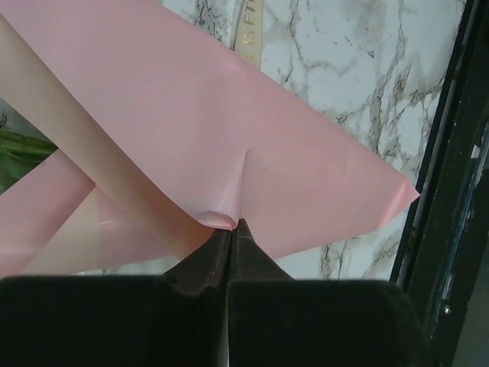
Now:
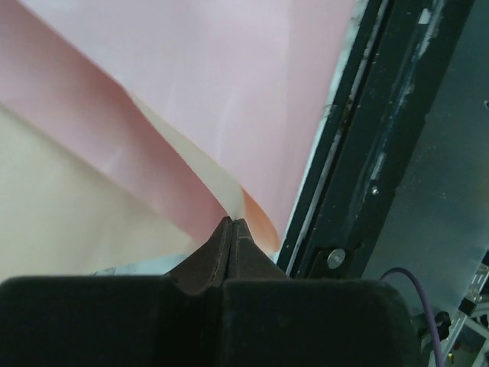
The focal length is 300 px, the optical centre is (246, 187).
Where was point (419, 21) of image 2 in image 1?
[471, 156]
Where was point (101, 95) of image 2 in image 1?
hidden
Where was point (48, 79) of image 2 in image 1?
hidden
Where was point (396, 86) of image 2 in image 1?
[457, 212]
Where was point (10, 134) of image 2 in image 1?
hidden
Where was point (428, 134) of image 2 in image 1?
out of view
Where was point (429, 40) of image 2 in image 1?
[482, 171]
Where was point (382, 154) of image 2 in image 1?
[450, 274]
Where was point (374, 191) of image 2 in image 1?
[447, 310]
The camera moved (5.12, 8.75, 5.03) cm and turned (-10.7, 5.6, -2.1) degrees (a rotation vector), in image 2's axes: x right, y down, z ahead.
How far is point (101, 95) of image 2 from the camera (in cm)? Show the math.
Same point in image 1: hidden, so can't triangulate
Estimated depth ≈ 21.3 cm
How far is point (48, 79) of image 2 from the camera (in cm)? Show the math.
Same point in image 1: hidden, so can't triangulate
Estimated depth ≈ 19.6 cm
